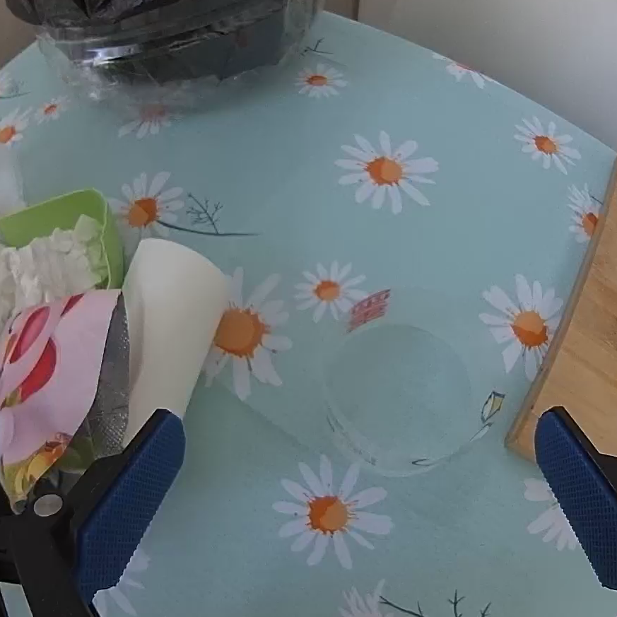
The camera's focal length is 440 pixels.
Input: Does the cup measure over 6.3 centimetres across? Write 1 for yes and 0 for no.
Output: 1
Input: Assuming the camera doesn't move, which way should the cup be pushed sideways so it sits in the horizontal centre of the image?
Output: Left
